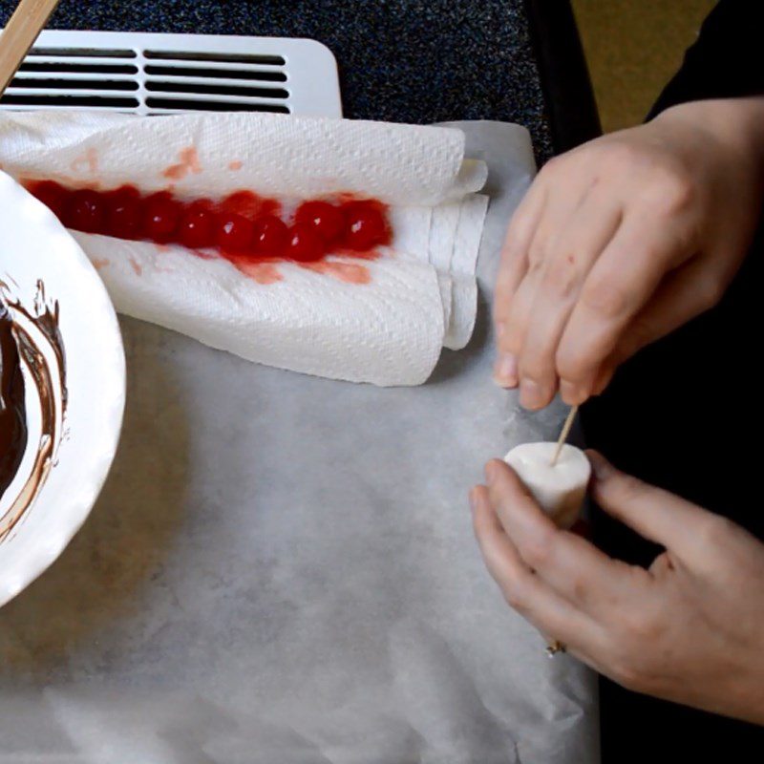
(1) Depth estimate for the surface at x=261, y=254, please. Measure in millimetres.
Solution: Close to 568 millimetres.
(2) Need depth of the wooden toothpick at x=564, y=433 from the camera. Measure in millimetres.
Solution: I'd estimate 488 millimetres.
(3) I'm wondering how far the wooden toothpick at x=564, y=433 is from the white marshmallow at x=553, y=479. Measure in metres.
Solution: About 0.017 metres.
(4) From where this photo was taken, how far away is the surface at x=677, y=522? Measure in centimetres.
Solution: 47.8 centimetres from the camera.
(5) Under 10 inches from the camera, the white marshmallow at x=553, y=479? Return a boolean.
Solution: False
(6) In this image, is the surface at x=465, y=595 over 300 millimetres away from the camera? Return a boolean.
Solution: True
